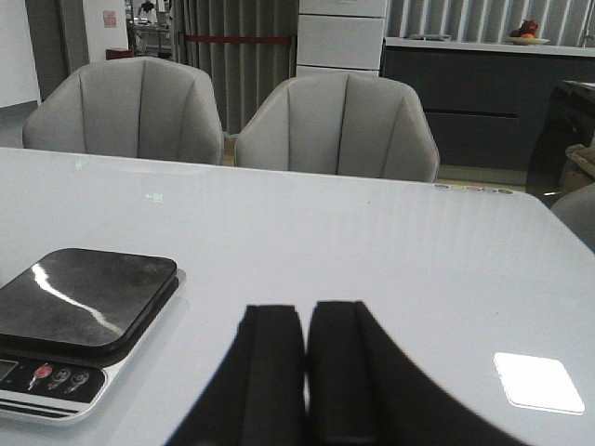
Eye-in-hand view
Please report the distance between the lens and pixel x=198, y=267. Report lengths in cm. 53.3
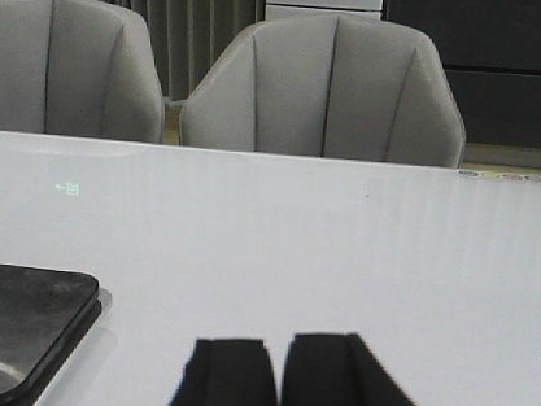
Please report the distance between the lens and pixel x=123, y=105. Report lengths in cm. 112.5
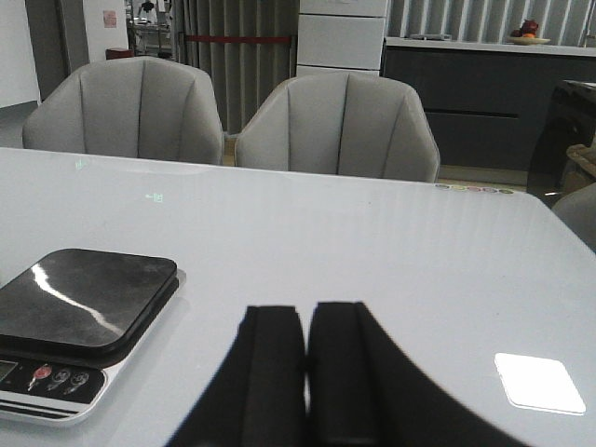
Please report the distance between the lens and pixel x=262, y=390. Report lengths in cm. 8.8
